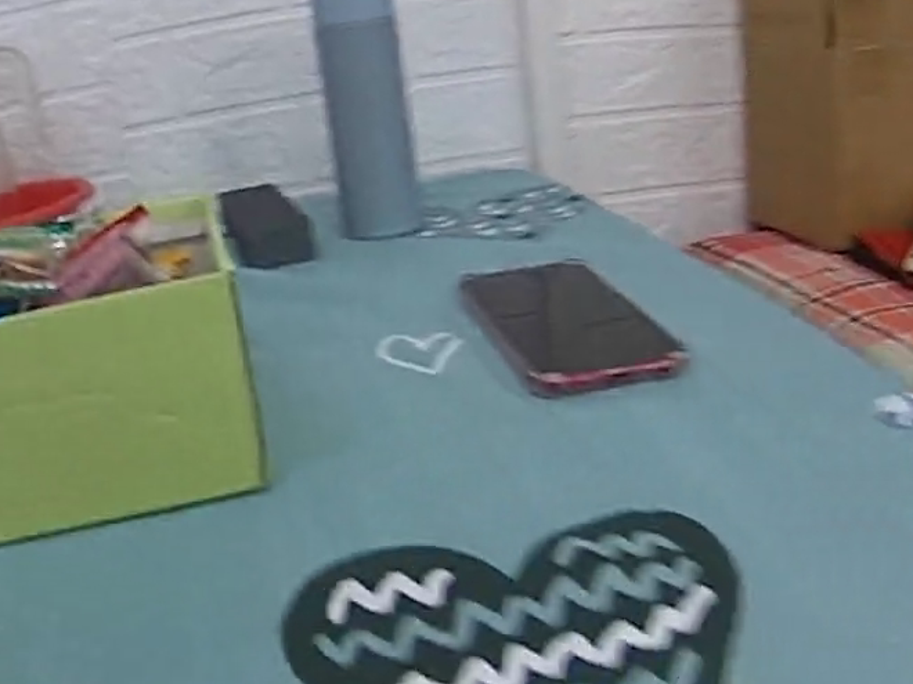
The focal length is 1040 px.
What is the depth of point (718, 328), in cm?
49.9
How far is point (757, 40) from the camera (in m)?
0.84
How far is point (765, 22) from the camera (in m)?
0.82
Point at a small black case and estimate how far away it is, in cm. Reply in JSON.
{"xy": [267, 225], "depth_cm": 70.0}
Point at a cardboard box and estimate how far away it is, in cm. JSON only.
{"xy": [880, 83], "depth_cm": 75.0}
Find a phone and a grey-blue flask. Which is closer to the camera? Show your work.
Phone: pixel (569, 329), depth ≈ 49.9 cm
Grey-blue flask: pixel (361, 111), depth ≈ 69.1 cm
Compare the depths: 49.9 < 69.1
Closer to the camera: phone
